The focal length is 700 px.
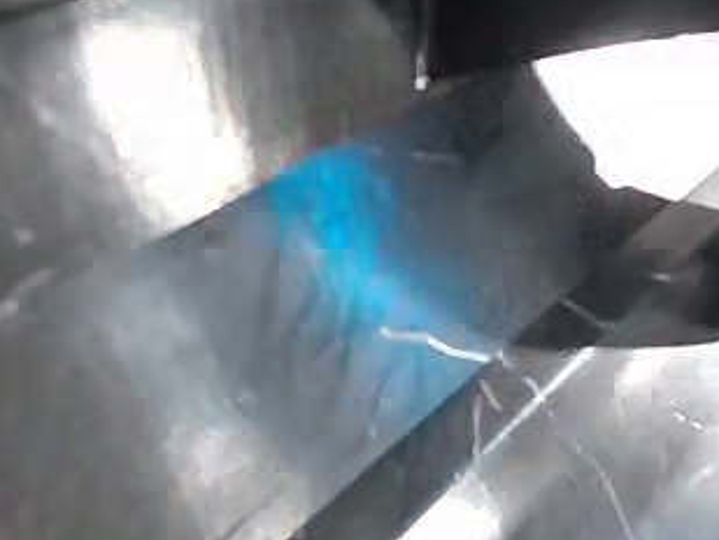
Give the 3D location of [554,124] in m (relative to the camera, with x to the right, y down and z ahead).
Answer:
(0.025, -0.019, 0.087)

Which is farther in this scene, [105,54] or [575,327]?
[575,327]

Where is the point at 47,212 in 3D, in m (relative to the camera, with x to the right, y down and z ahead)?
(-0.027, -0.005, 0.065)

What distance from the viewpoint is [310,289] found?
7.5 cm

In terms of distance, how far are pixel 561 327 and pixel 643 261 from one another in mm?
15

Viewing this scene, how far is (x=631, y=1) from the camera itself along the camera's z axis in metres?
0.06

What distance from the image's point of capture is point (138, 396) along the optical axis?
0.227 ft

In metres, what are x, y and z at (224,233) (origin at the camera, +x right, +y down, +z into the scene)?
(-0.013, -0.004, 0.071)

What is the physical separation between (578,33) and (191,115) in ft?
0.12

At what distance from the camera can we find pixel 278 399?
2.93 inches

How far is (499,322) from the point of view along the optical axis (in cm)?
8.4

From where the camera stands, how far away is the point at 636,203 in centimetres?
9.3

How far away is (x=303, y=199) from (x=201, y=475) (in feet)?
0.10

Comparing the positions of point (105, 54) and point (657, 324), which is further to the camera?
point (657, 324)

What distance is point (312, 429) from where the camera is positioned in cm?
7.6

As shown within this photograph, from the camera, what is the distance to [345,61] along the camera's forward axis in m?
0.07

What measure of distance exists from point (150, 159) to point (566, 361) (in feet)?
0.18

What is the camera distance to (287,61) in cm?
7.2

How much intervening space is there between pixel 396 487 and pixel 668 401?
0.143ft
